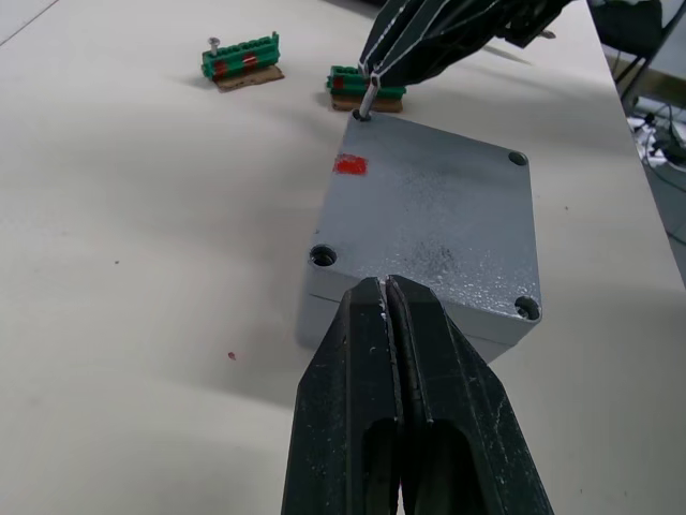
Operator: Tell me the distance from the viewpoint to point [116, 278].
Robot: 6.0 in
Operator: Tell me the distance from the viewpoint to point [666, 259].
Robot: 8.4 in
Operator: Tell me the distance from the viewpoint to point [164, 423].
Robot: 5.1 in
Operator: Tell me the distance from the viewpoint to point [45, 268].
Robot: 6.0 in
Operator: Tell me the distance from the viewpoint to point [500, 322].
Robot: 4.7 in
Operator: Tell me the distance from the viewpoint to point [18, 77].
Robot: 8.2 in
